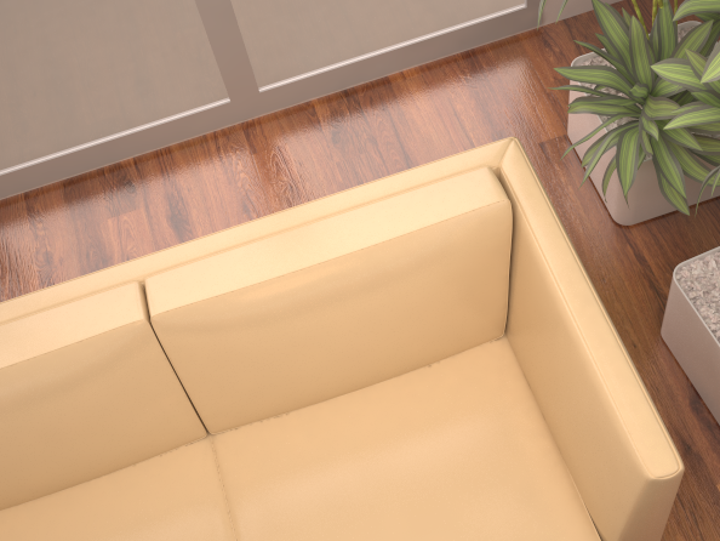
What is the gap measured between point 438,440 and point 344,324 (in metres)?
0.36

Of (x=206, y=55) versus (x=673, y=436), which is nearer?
(x=673, y=436)

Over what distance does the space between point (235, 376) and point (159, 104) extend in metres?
1.32

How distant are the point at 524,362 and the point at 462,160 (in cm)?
50

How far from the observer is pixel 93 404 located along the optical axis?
2314 mm

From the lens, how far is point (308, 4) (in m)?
3.26

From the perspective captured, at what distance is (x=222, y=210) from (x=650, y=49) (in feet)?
4.68

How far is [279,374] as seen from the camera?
241 centimetres

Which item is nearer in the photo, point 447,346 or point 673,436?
point 447,346

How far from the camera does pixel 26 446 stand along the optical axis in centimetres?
234

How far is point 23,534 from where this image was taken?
246 centimetres

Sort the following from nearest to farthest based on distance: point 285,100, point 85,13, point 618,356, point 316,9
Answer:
point 618,356
point 85,13
point 316,9
point 285,100

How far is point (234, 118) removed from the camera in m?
3.55

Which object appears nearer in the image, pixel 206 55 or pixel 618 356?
pixel 618 356

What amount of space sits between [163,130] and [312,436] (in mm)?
1404

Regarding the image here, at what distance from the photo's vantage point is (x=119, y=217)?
3.44 metres

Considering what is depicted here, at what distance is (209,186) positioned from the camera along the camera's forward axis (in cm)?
347

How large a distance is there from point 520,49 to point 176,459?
1874 millimetres

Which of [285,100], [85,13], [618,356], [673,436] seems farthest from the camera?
[285,100]

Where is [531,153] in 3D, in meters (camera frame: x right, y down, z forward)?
(0.54, -0.37, 3.37)

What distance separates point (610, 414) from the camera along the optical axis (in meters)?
2.04

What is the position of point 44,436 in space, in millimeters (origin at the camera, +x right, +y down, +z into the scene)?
(-687, 360, 2333)

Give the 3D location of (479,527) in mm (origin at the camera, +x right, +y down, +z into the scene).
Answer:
(259, 558, 2310)
